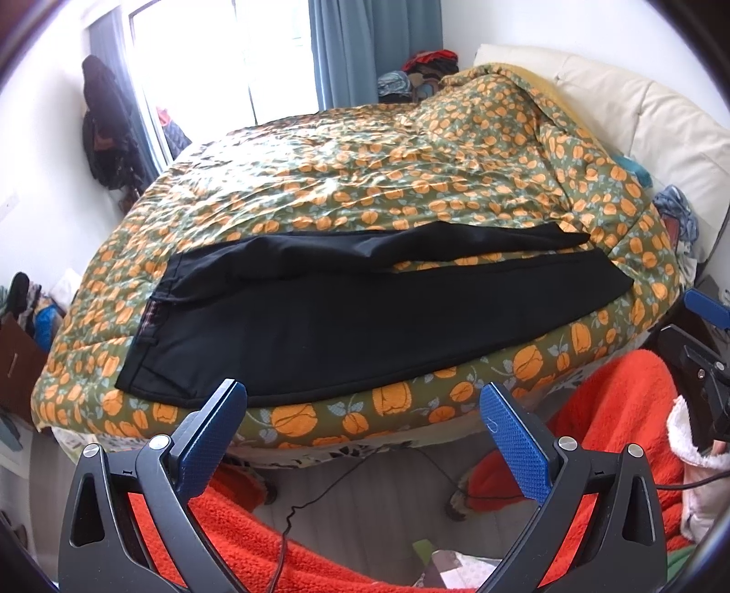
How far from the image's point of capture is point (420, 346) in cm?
35.2

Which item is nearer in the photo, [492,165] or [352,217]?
[352,217]

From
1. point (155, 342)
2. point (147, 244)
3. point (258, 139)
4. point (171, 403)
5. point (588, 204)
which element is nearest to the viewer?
point (171, 403)

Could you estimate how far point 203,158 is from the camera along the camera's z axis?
114.8 centimetres

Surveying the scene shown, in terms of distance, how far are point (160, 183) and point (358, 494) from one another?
1.445 meters

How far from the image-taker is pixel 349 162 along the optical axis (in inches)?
33.52

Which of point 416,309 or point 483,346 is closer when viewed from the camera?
point 483,346

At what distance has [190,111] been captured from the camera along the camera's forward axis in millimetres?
2186

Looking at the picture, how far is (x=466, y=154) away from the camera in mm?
801

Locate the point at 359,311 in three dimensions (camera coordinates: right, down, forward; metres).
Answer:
(-0.003, 0.013, 0.400)

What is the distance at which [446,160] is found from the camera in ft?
2.716

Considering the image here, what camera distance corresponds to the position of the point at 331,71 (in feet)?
5.589

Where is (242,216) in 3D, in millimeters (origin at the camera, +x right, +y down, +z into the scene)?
(-298, -214, 634)

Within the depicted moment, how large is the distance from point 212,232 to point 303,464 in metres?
0.554

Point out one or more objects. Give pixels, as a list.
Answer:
- cable (310, 502)

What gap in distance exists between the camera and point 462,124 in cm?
93.0

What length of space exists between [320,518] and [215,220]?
0.833 meters

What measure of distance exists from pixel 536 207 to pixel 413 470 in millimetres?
752
